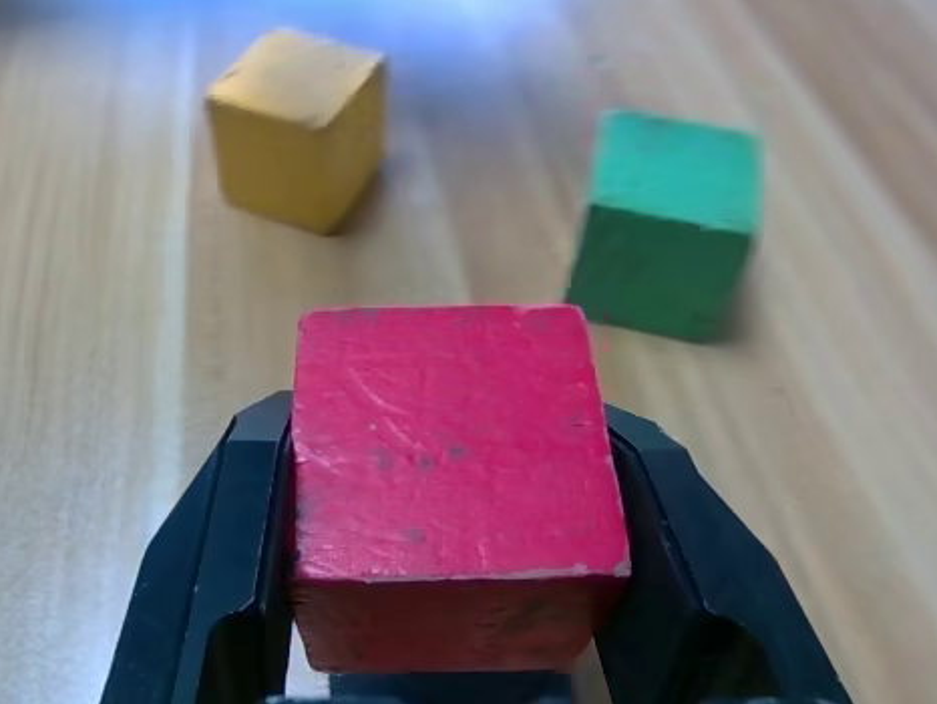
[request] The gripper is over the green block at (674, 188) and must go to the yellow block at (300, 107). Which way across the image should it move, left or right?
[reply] Left
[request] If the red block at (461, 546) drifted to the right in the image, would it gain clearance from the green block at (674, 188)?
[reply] No
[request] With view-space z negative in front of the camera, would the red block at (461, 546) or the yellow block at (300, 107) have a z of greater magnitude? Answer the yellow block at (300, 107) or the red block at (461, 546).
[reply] The yellow block
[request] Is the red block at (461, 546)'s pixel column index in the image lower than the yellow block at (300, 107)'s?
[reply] No
